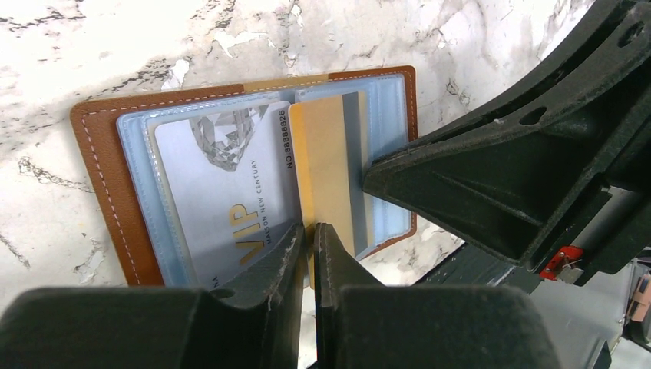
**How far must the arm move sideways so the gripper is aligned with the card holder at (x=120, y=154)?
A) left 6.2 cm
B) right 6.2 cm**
A) left 6.2 cm

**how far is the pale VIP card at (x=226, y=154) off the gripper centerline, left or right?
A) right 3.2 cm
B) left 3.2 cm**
B) left 3.2 cm

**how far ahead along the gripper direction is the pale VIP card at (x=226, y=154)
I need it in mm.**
12 mm

